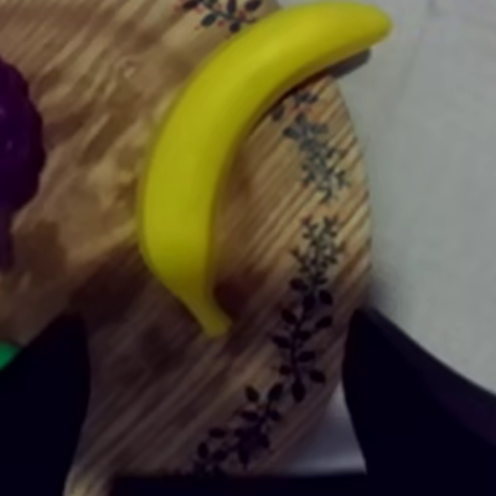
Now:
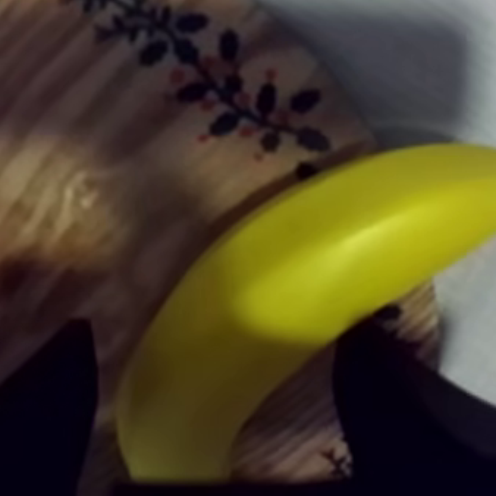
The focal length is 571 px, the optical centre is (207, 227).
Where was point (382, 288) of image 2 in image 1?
[295, 64]
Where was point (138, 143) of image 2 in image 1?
[159, 34]
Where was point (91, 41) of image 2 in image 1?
out of view
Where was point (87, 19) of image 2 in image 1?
out of view
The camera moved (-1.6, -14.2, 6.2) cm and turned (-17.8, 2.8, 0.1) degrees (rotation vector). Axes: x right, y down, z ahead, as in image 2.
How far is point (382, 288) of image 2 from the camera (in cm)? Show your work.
Match in image 1: (295, 64)
Lens distortion: too large to triangulate
Estimated depth ≈ 12.6 cm
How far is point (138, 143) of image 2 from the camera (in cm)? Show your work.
Match in image 1: (159, 34)
Lens distortion: too large to triangulate
Estimated depth ≈ 15.3 cm
